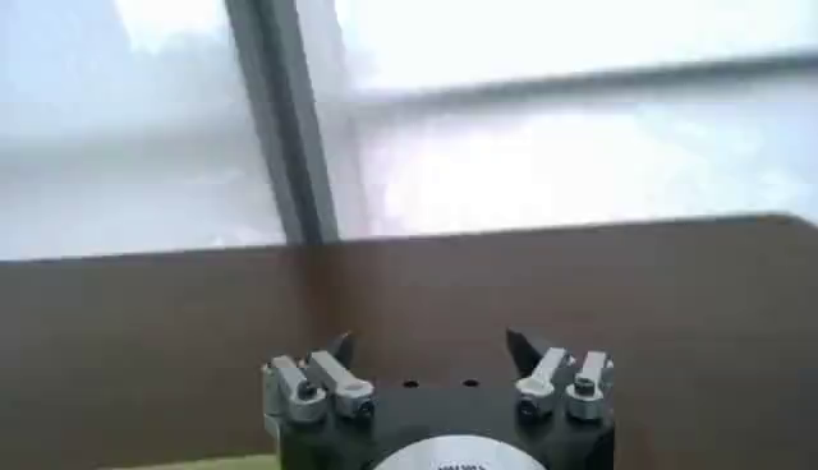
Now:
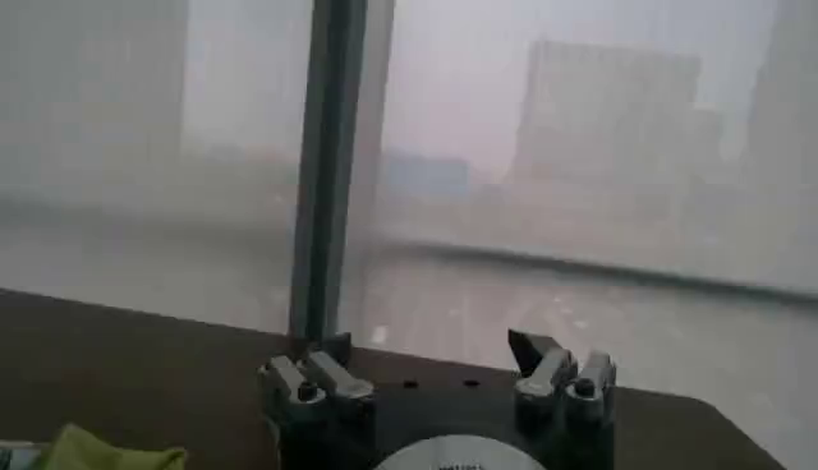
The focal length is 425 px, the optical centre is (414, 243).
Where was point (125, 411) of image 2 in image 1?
[126, 427]
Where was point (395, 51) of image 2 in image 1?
out of view
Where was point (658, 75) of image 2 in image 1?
out of view
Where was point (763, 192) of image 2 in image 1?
out of view
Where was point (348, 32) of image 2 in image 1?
out of view
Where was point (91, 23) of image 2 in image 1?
out of view
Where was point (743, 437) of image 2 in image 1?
out of view
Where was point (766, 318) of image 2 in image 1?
out of view
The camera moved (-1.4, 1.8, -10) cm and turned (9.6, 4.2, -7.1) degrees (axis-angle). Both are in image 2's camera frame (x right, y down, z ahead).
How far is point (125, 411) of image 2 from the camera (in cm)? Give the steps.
Match in image 1: (126, 427)
Lens distortion: small
With the camera's turn undone = (126, 427) rotated by (-9.6, -4.2, 7.1) degrees = (20, 487)
Shift in x = 20 - 125 = -105 px
Pixels from centre = 20 - 414 = -394 px
Depth = (focal length * move right - pixels from centre * move ahead) / shift = (425 * (-1.4) - (-394) * (-10)) / (-105) = (-595 - 3940) / (-105) = -4535 / (-105) = 43.2 cm
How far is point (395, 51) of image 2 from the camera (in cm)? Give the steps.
Match in image 1: out of view, so can't triangulate
Depth by eye ≈ 80.7 cm
